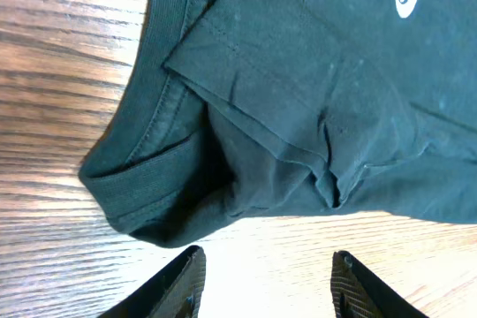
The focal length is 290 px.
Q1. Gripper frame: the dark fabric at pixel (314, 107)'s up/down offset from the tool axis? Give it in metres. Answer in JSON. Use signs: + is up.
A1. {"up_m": 0.027}

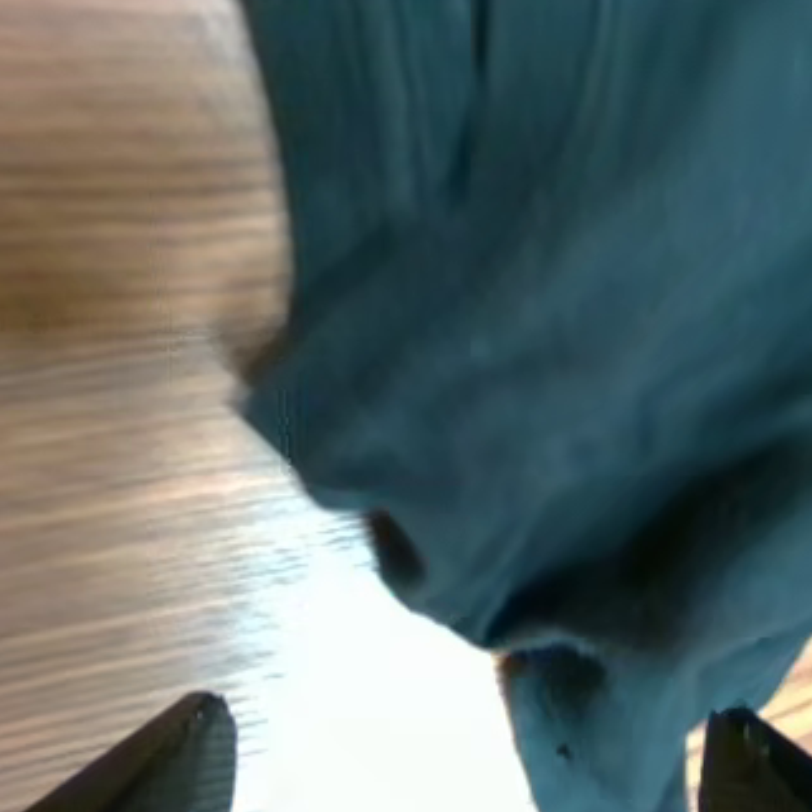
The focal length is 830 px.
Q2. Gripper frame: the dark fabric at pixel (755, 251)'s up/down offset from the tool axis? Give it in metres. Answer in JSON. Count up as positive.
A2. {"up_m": 0.036}

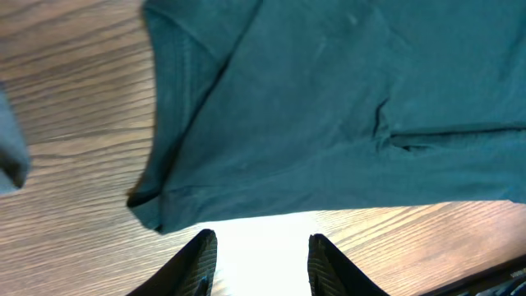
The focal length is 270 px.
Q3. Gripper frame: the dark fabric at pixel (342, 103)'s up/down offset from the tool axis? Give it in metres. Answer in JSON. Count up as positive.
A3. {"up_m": 0.008}

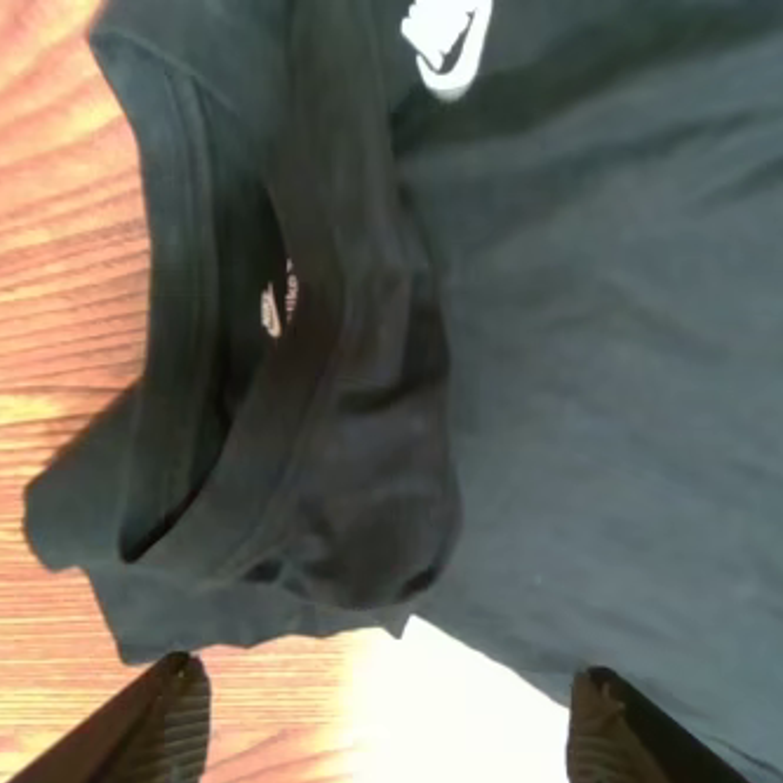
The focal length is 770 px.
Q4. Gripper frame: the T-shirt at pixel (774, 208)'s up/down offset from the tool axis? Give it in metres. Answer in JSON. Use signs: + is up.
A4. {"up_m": 0.031}

